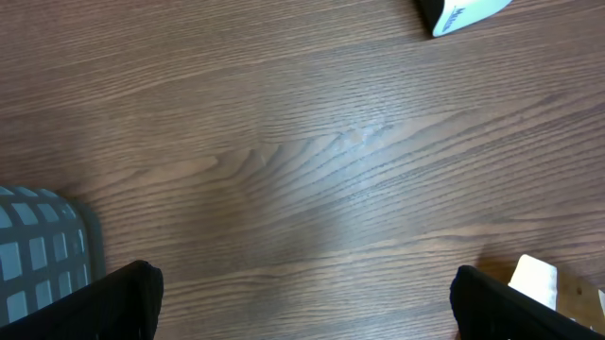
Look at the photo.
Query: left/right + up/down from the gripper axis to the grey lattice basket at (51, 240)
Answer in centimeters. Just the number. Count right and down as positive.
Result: (-19.3, 7.9)
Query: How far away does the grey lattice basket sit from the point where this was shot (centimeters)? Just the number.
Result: 23.3
